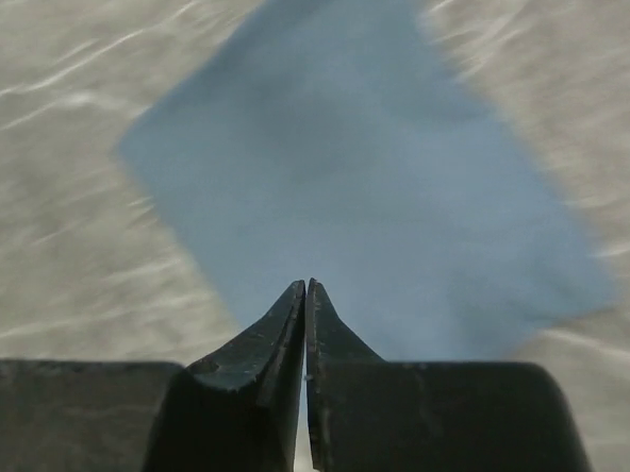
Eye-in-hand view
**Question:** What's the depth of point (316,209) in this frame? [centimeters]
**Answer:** Along the camera's viewing axis, point (316,209) is 30.0 centimetres out.

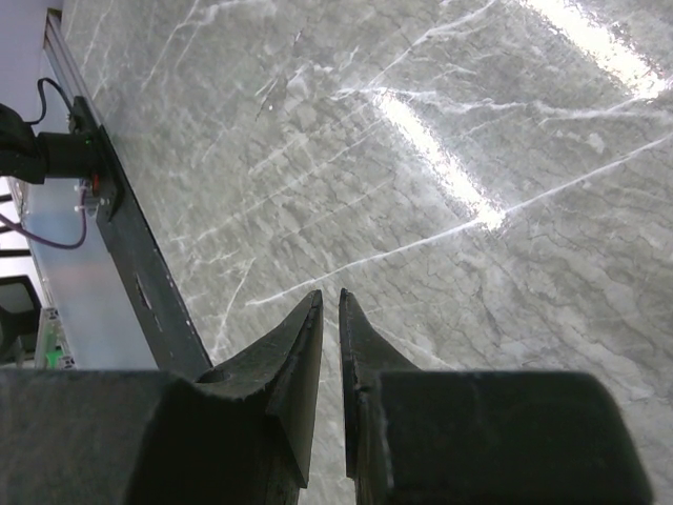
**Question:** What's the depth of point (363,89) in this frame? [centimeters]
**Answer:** Along the camera's viewing axis, point (363,89) is 26.1 centimetres out.

